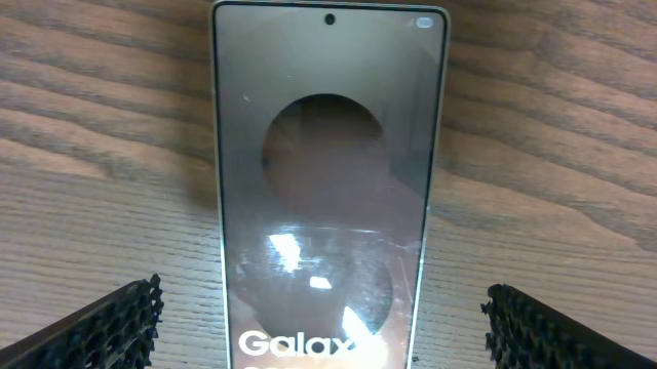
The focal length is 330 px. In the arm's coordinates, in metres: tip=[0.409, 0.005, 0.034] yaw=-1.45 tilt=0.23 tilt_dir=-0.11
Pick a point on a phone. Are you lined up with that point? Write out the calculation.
Phone: pixel (329, 174)
Going straight down, the gripper lands at: (323, 253)
Error right in the picture ≈ 0.002 m
Error up in the picture ≈ 0.031 m
Picture right, in the arm's axes = (cos(yaw), sin(yaw)) = (cos(-1.45), sin(-1.45)) = (0.121, -0.993)
Picture up, in the arm's axes = (-sin(yaw), cos(yaw)) = (0.993, 0.121)
Move = error right × picture right + error up × picture up = 0.002 × (0.121, -0.993) + 0.031 × (0.993, 0.121) = (0.031, 0.002) m
New position = tip + move = (0.409, 0.005) + (0.031, 0.002) = (0.440, 0.007) m
Length of the move = √(0.031² + 0.002²) = 0.031 m
Lined up (within 0.02 m)? 0.031 ≥ 0.02, so no
